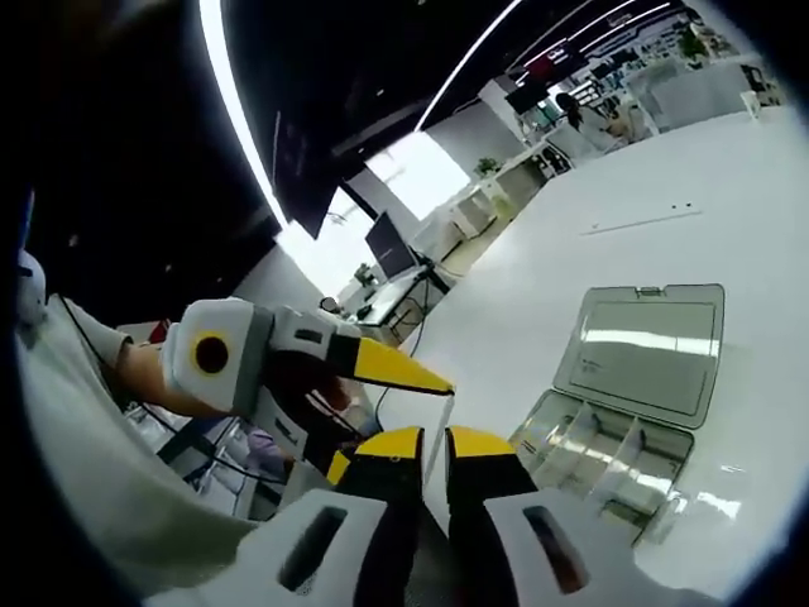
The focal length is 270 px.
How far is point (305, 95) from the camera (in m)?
2.081
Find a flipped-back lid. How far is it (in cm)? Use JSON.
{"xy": [641, 354], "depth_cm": 17.7}
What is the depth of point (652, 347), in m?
0.168
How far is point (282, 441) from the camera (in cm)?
13.3
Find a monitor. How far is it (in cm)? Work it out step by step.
Position in the image: (392, 252)
Edge pixels: (375, 221), (402, 271)
Size in the image = sqrt((402 - 375)**2 + (271 - 221)**2) = 57 px
Physical size ~ 22.3 cm
Distance from the camera = focal length * physical size / size in the image = 270 * 22.3 / 57 = 105.6 cm
